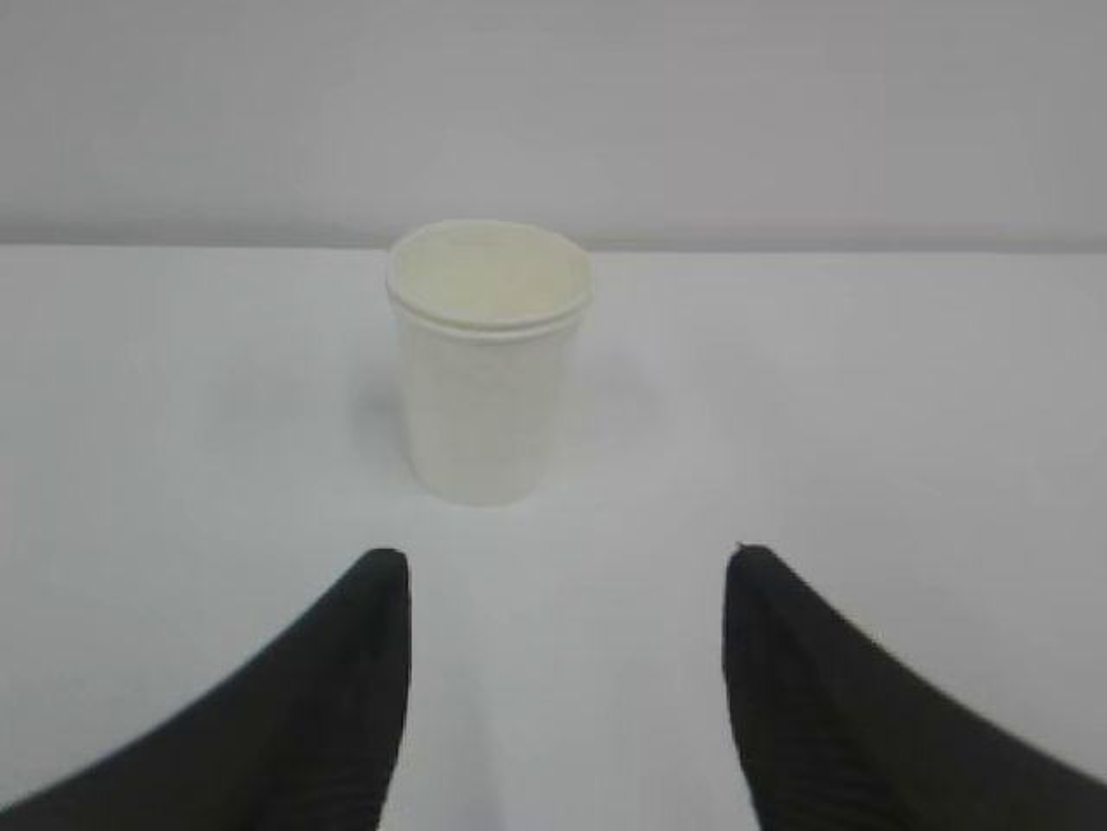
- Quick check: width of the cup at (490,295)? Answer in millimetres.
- I'd say 55 millimetres.
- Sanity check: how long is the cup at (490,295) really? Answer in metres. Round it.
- Approximately 0.10 metres.
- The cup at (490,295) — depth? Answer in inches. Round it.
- Roughly 12 inches from the viewpoint.
